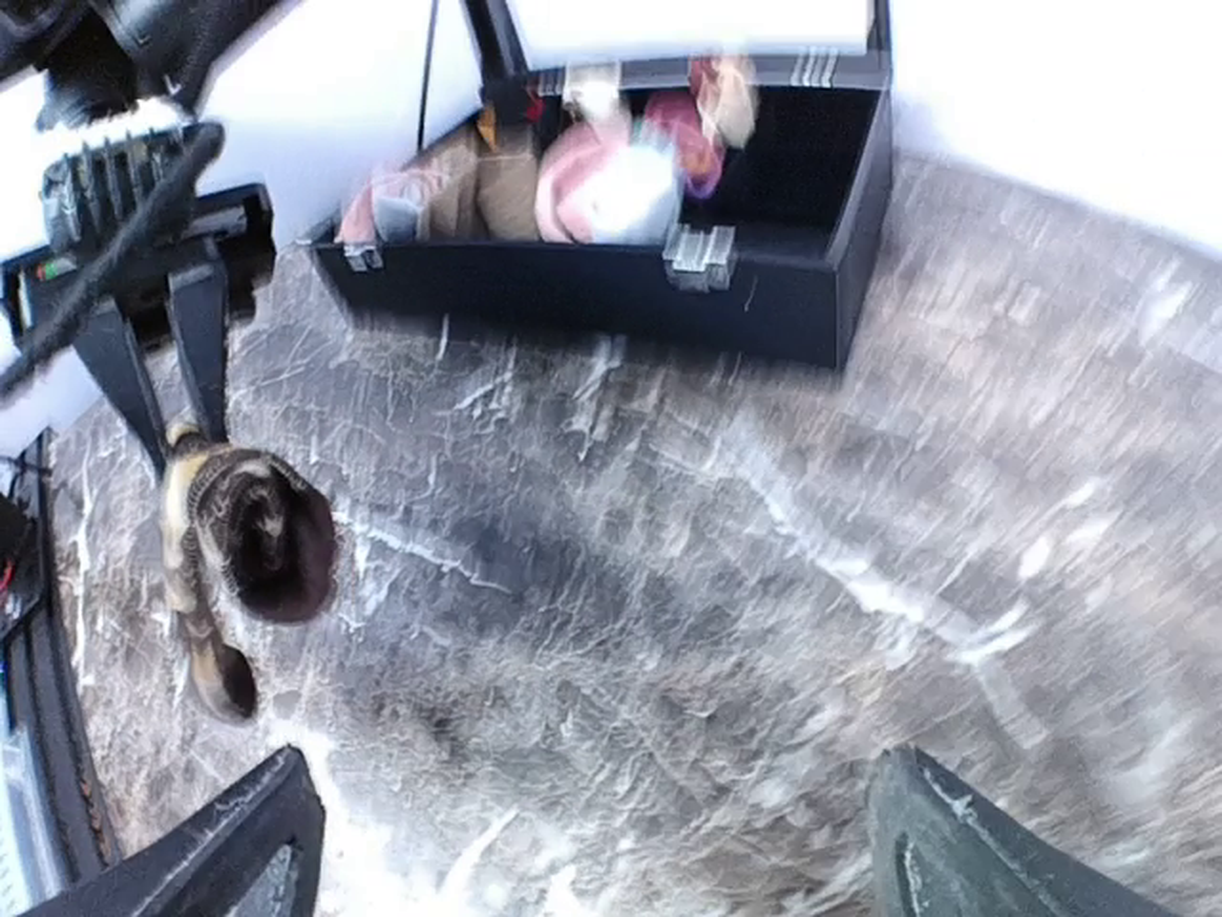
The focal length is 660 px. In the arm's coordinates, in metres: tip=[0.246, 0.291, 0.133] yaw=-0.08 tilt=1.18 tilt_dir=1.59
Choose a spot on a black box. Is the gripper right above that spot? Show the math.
Black box: pixel (575, 297)
Where the gripper would land: (686, 867)
Gap right in the image ≈ -0.031 m
Gap up in the image ≈ 0.264 m
Image right, in the arm's axes = (cos(yaw), sin(yaw)) = (cos(-0.08), sin(-0.08)) = (0.997, -0.080)
Image up, in the arm's axes = (-sin(yaw), cos(yaw)) = (0.080, 0.997)
Move = gap right × image right + gap up × image up = -0.031 × (0.997, -0.080) + 0.264 × (0.080, 0.997) = (-0.010, 0.266) m
New position = tip + move = (0.246, 0.291) + (-0.010, 0.266) = (0.236, 0.557) m
Length of the move = √((-0.010)² + 0.266²) = 0.266 m
Lined up (within 0.02 m)? 0.266 ≥ 0.02, so no
